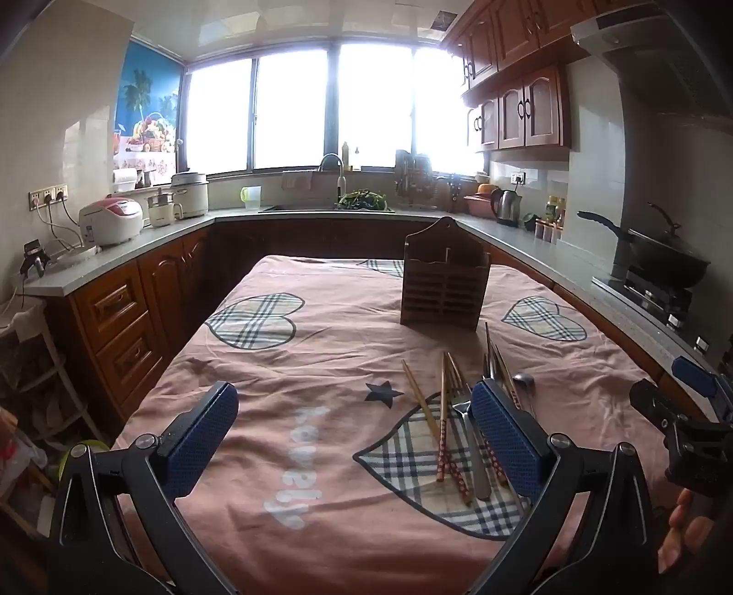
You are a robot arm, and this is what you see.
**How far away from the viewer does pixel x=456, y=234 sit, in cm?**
47.1 cm

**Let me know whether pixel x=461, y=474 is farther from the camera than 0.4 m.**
no

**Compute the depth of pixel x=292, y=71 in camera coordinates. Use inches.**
68.2 in

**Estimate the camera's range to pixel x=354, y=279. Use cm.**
66.9 cm

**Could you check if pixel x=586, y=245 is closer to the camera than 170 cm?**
yes

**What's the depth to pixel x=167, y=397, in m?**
0.282 m

